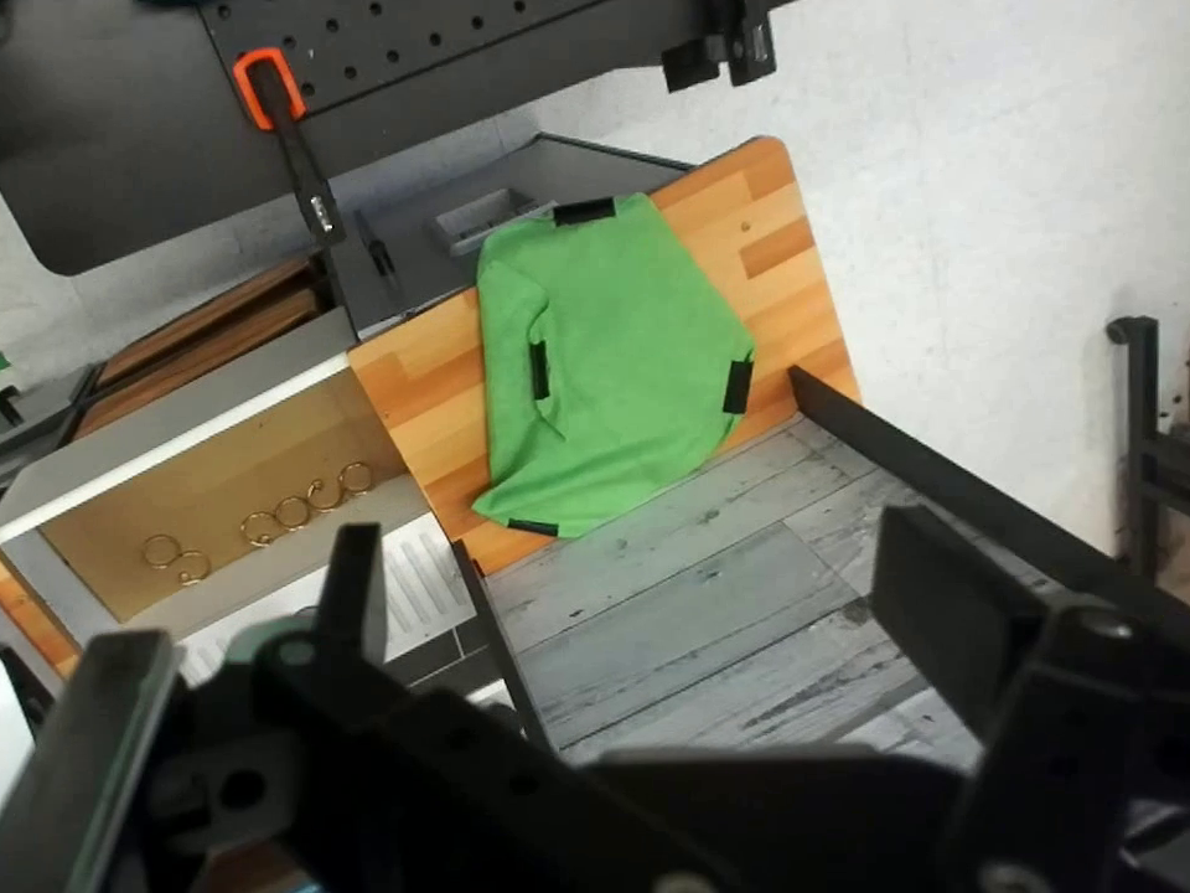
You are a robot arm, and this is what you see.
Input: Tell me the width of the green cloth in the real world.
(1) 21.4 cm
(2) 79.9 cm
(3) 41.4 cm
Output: (1) 21.4 cm
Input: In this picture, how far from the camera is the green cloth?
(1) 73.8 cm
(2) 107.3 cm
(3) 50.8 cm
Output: (1) 73.8 cm
